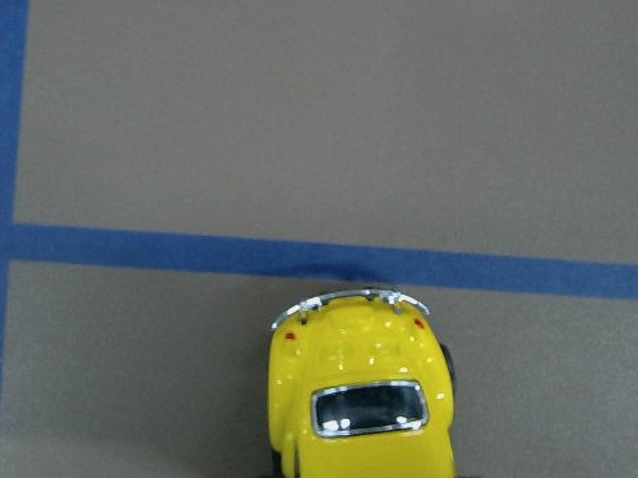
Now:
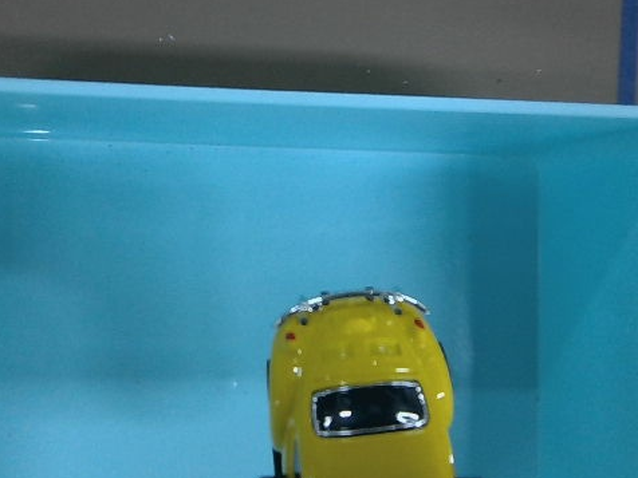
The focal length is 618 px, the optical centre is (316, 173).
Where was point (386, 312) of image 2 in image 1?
moved
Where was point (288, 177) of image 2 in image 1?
out of view
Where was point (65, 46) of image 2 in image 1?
out of view
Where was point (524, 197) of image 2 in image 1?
out of view
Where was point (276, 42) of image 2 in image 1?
out of view
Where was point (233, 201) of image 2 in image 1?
out of view
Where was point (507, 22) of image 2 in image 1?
out of view
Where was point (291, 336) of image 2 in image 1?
moved
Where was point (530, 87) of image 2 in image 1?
out of view
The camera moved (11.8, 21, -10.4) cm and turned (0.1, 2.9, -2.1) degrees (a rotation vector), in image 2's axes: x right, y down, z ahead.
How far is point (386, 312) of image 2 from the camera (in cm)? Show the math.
Same point in image 1: it moved, so can't triangulate
Depth: about 15.4 cm
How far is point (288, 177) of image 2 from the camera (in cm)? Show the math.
Same point in image 1: out of view, so can't triangulate
Depth: about 28.1 cm
